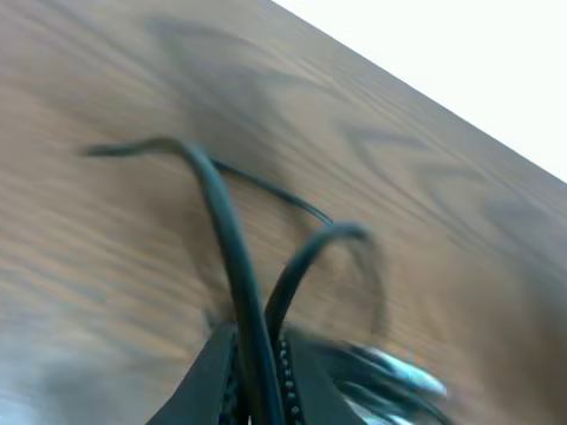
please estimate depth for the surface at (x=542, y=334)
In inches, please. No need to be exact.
The estimated depth of the surface at (x=542, y=334) from the camera is 17 inches.
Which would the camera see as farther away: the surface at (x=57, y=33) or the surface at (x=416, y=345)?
Of the surface at (x=57, y=33) and the surface at (x=416, y=345), the more distant from the viewpoint is the surface at (x=416, y=345).
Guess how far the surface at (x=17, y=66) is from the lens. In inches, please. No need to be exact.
The estimated depth of the surface at (x=17, y=66) from the camera is 10 inches.
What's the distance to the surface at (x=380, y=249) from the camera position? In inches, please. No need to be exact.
Looking through the camera, the surface at (x=380, y=249) is about 14 inches away.
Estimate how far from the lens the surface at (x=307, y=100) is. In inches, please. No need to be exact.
From the lens, the surface at (x=307, y=100) is about 15 inches away.
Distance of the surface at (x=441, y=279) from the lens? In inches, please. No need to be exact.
Seen from the camera, the surface at (x=441, y=279) lies at a depth of 15 inches.
